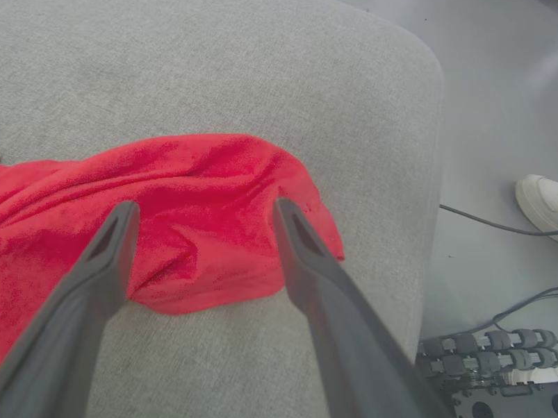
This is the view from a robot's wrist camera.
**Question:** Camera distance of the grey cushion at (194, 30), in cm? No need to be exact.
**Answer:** The camera is 32 cm from the grey cushion at (194, 30).

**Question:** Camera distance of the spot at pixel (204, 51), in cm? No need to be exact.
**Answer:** The camera is 30 cm from the spot at pixel (204, 51).

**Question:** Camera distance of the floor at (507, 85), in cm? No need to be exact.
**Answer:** The camera is 114 cm from the floor at (507, 85).

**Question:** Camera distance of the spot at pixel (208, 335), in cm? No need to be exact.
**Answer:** The camera is 19 cm from the spot at pixel (208, 335).

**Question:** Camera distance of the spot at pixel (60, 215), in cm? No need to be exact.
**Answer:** The camera is 15 cm from the spot at pixel (60, 215).

